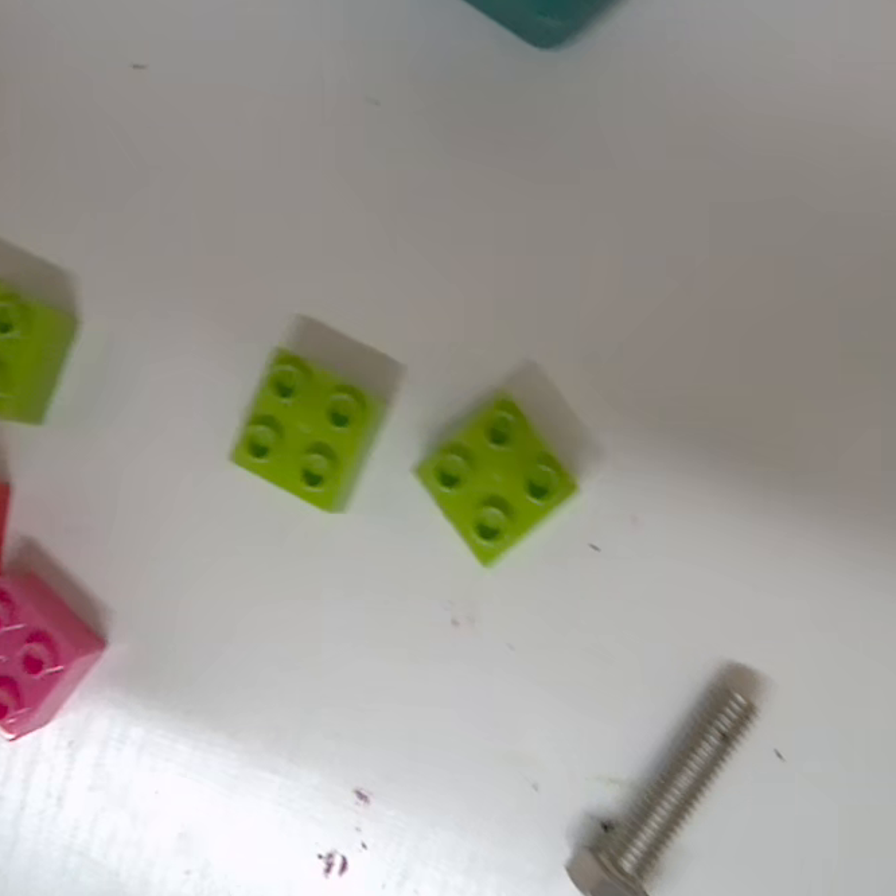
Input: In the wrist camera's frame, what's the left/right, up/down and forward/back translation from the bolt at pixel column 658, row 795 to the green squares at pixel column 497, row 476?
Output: left by 4.7 centimeters, up by 8.1 centimeters and back by 1.7 centimeters
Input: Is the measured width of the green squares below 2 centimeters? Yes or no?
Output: no
